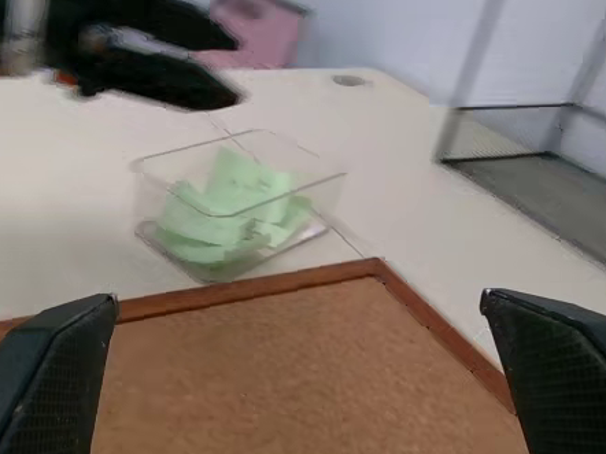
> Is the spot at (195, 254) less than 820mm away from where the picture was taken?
Yes
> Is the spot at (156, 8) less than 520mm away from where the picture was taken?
Yes
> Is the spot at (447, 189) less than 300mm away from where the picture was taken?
No
